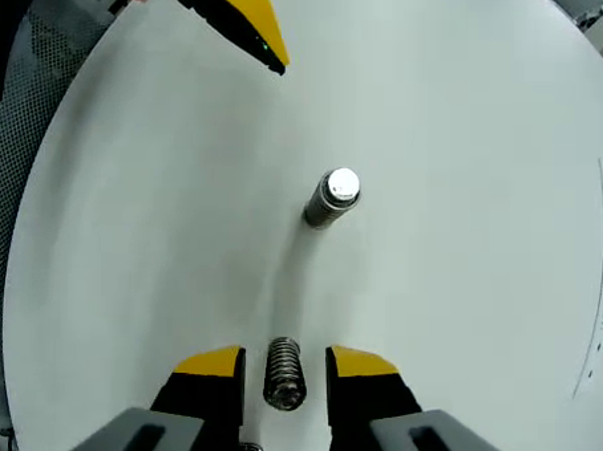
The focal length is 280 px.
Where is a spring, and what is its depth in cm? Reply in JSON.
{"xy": [286, 390], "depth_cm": 8.5}
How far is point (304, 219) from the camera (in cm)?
15.5
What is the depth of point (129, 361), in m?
0.14
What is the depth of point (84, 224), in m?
0.15
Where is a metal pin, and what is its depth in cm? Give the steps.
Location: (336, 195)
Endpoints: (318, 182), (342, 212)
Span in the image = sqrt((342 - 318)**2 + (212 - 182)**2) = 38 px
True span ~ 1.4 cm
Depth = focal length * true span / span in the image = 280 * 1.4 / 38 = 10.3 cm
